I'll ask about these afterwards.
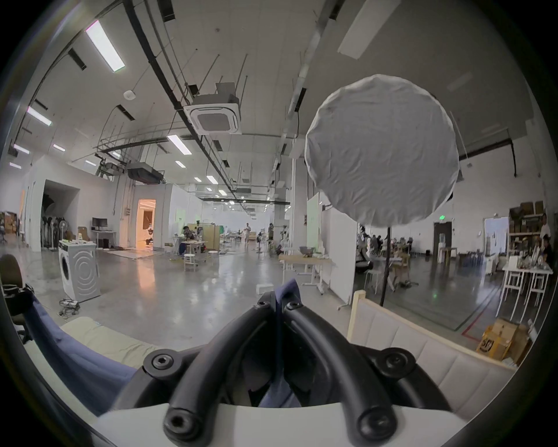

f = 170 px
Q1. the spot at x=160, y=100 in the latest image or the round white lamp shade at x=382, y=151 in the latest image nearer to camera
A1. The round white lamp shade at x=382, y=151 in the latest image

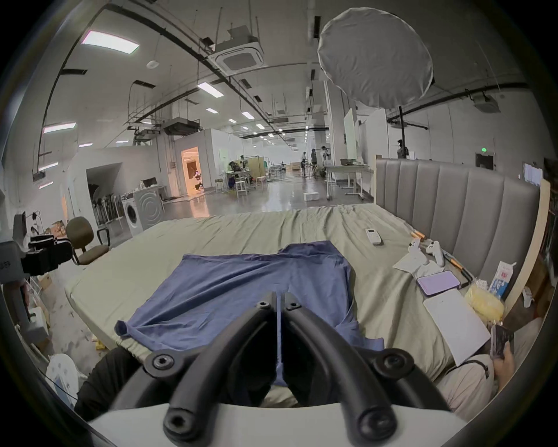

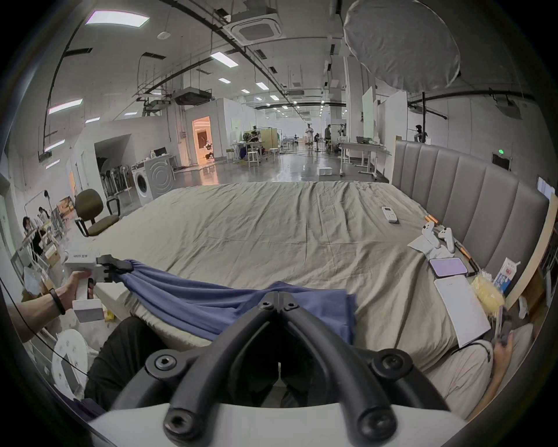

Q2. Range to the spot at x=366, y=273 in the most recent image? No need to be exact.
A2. 39 centimeters

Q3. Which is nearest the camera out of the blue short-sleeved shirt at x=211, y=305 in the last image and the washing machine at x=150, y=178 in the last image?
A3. The blue short-sleeved shirt

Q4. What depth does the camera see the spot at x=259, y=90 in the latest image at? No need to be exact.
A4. 590 centimeters

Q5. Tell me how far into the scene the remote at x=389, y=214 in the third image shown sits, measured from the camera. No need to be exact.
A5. 63 centimeters

